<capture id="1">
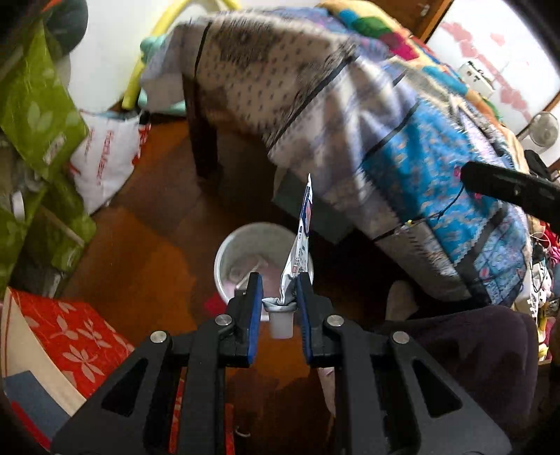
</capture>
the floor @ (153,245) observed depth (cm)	52.0
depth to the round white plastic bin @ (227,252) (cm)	40.6
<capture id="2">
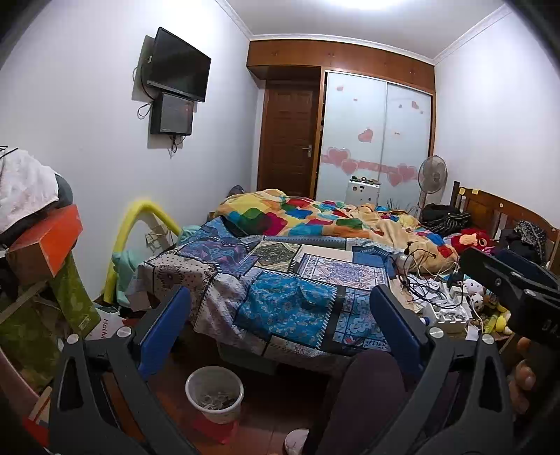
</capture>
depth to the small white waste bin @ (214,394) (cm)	58.7
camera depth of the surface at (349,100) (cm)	217.1
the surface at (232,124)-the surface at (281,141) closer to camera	surface at (232,124)
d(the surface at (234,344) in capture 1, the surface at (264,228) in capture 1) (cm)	34.4
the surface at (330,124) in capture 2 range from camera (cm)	231.1
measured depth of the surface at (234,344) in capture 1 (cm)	6.9
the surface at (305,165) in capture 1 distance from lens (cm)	27.2
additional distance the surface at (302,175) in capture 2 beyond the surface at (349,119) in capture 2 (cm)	91.4
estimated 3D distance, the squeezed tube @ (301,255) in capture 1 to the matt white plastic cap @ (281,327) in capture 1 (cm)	4.7
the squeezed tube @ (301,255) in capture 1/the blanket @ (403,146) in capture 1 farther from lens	blanket
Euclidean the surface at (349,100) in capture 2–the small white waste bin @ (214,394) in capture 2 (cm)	285.1
